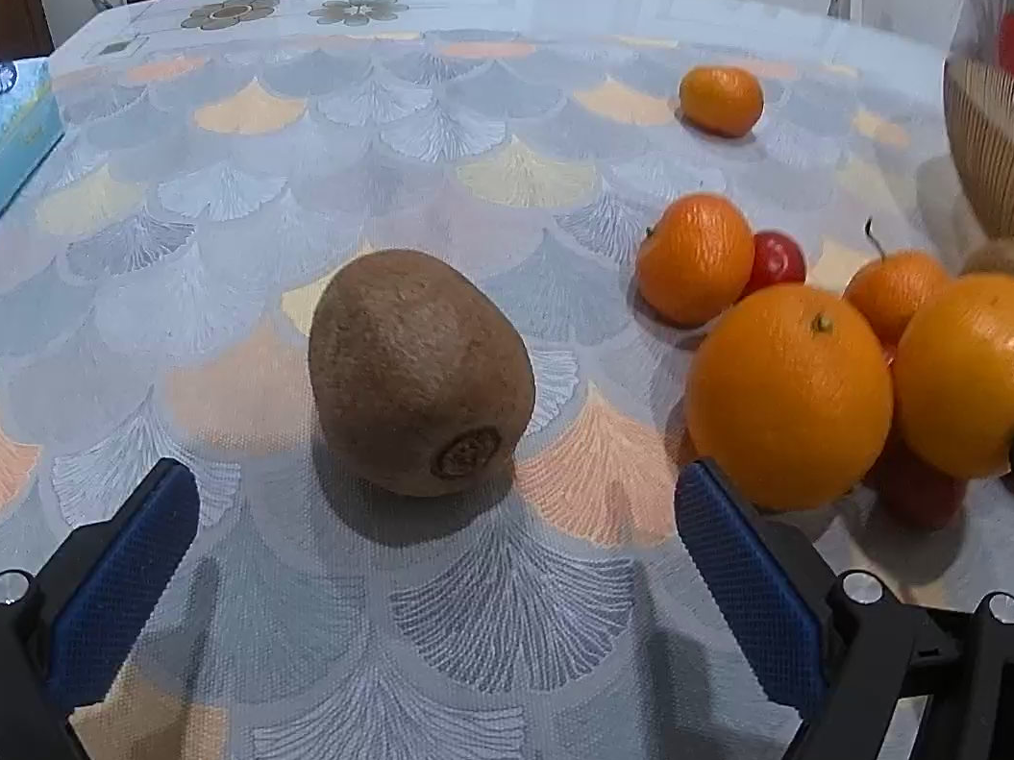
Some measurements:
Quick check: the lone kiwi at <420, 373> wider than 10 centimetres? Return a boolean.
false
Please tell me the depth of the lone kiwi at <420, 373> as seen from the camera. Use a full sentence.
The depth of the lone kiwi at <420, 373> is 11.4 centimetres.
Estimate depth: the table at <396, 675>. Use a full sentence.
The camera sees the table at <396, 675> at a depth of 11.1 centimetres.
